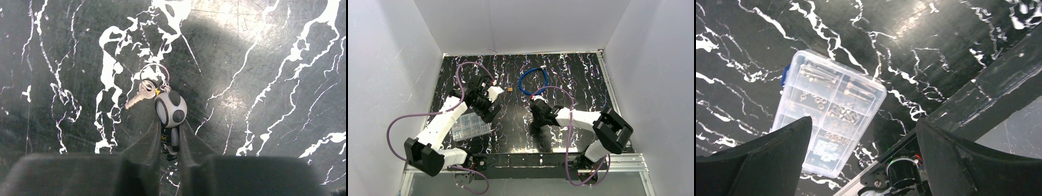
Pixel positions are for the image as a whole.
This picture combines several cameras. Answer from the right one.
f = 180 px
From the wrist camera, does the parts box at (830,110) show up left or right of the gripper? left
What depth would a depth sensor at the camera report for the parts box at (830,110)? roughly 0.268 metres
